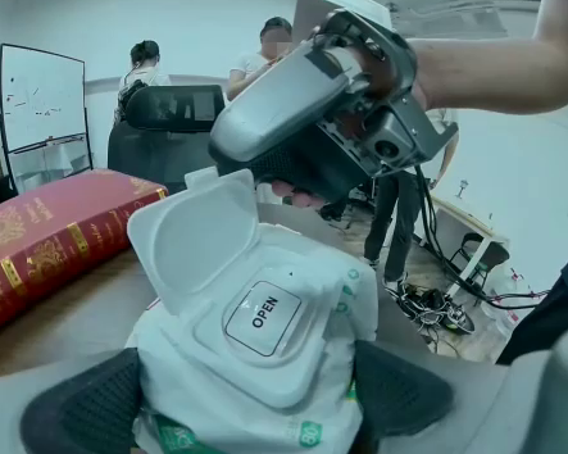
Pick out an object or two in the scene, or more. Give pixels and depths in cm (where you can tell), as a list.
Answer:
- lid (196, 228)
- wet wipes pack (262, 355): 7.4 cm

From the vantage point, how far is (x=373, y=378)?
6.7 cm

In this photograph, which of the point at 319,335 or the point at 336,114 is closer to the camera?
the point at 319,335

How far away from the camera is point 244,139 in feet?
0.333

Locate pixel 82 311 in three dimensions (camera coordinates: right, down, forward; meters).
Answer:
(-0.144, 0.057, 0.085)

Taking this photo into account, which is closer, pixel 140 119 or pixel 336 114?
pixel 336 114

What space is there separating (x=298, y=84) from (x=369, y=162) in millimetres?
96

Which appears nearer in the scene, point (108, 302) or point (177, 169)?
point (108, 302)

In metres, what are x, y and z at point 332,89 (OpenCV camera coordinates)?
(0.032, -0.084, 0.109)

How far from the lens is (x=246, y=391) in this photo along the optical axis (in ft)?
0.195

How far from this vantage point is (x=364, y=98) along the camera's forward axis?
0.474 feet

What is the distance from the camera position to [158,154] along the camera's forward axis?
0.566 m

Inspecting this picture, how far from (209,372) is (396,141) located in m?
0.191

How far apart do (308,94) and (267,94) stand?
0.077ft

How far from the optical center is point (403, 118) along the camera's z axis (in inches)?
5.50

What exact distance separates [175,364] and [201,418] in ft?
0.086

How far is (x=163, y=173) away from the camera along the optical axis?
565mm

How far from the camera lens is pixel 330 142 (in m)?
0.162
